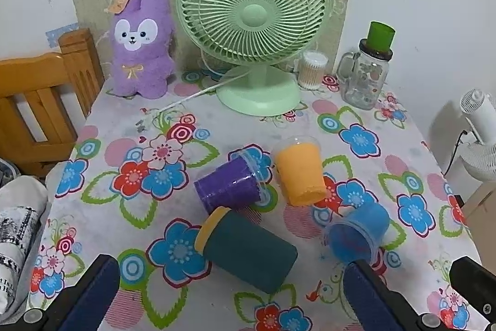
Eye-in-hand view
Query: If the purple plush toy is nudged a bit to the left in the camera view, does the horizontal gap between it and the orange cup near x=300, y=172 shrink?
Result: no
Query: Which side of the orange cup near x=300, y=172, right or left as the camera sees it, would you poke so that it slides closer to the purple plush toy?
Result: right
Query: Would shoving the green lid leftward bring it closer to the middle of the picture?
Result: yes
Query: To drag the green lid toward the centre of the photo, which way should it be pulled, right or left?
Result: left
